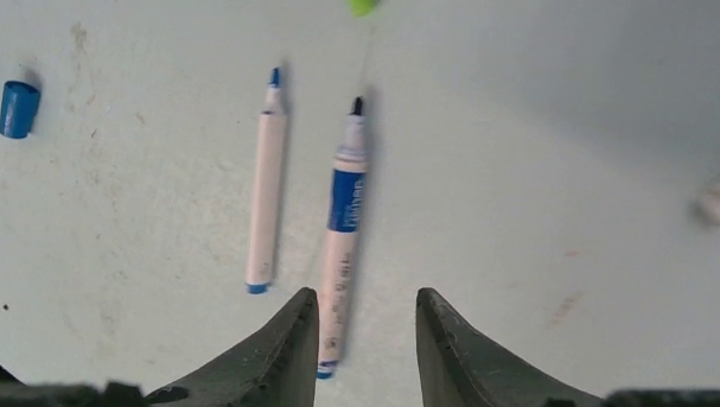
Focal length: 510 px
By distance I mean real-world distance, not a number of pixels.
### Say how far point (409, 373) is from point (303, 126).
13.0 cm

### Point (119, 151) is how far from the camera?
28.8 cm

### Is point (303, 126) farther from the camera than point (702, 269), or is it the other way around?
Point (303, 126)

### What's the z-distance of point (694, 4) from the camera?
17.4 cm

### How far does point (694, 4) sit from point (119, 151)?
27.6 cm

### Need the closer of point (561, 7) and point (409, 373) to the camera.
Point (561, 7)

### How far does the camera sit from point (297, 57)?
23.5 cm

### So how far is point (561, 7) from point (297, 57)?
11.2 cm

